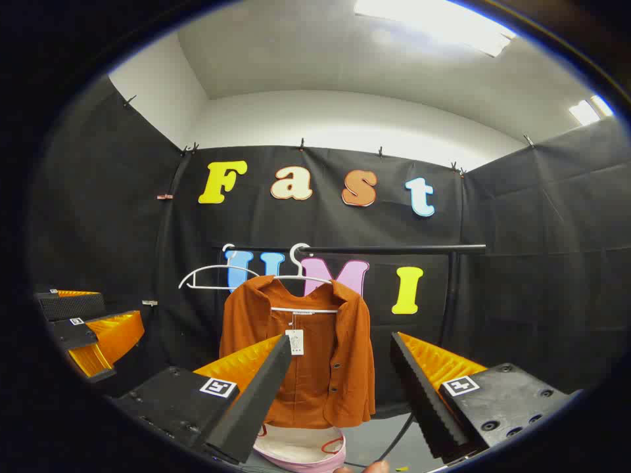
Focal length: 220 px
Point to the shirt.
(308, 357)
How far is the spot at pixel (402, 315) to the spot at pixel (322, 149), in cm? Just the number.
123.5
